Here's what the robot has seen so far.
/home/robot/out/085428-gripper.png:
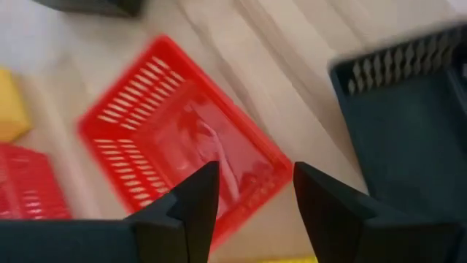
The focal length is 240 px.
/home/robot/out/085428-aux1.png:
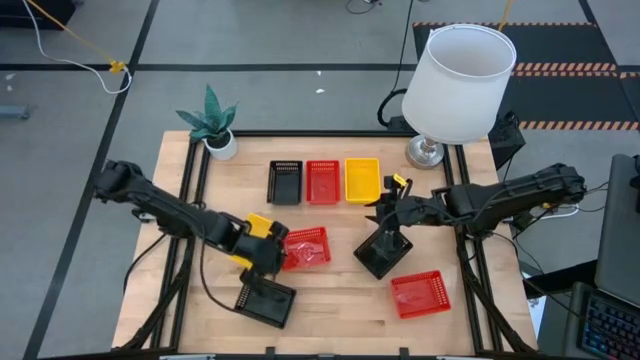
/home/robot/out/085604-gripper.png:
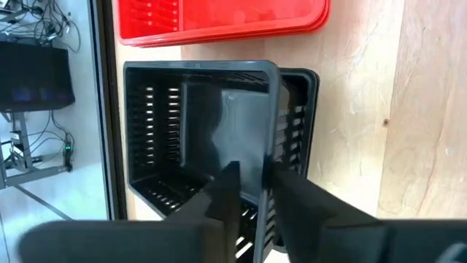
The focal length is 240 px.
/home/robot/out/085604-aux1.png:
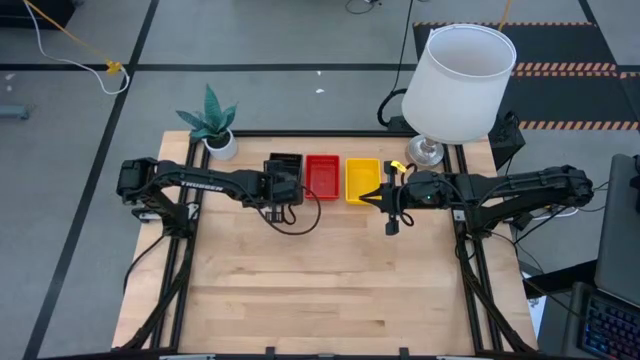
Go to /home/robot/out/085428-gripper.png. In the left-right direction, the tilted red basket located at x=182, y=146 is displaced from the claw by 0.061 m left.
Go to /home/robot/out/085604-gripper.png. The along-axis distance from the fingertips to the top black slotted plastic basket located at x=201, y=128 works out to 0.113 m.
